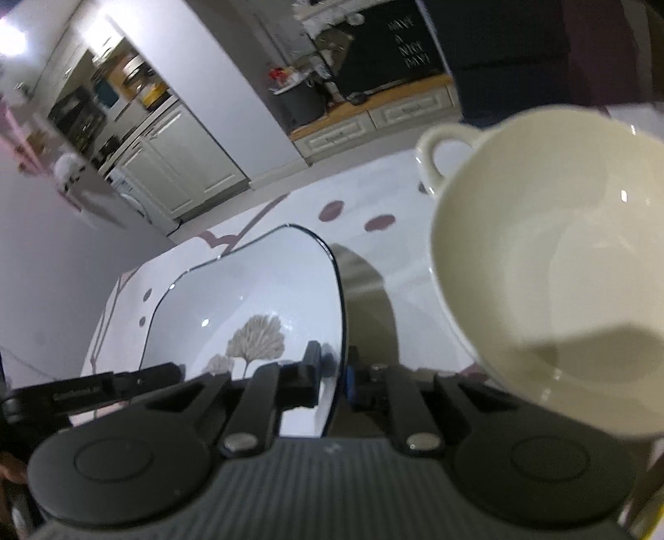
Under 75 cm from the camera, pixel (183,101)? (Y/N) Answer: N
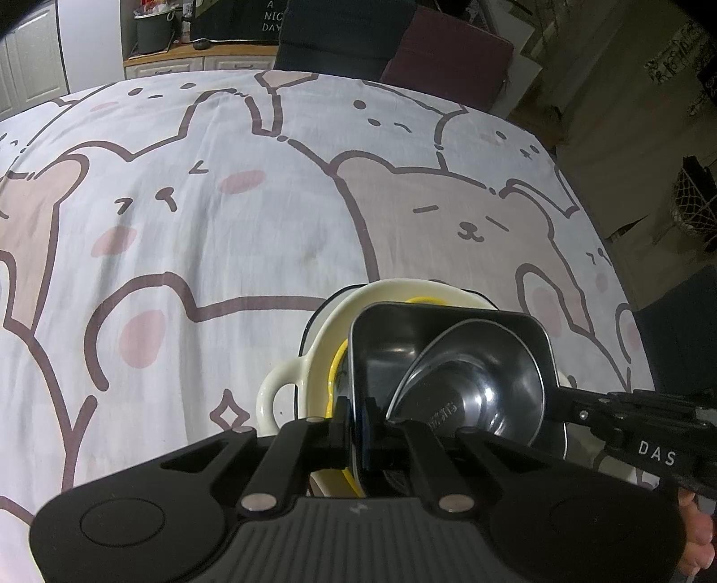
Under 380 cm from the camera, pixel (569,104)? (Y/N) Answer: Y
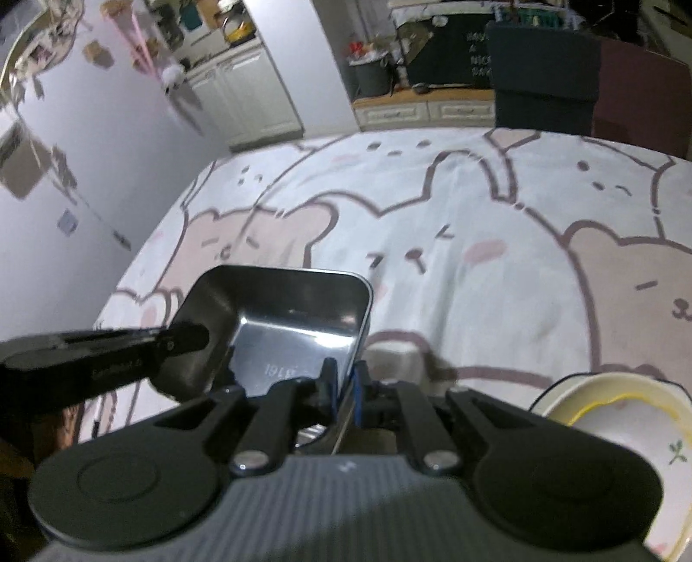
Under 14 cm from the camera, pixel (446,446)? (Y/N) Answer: Y
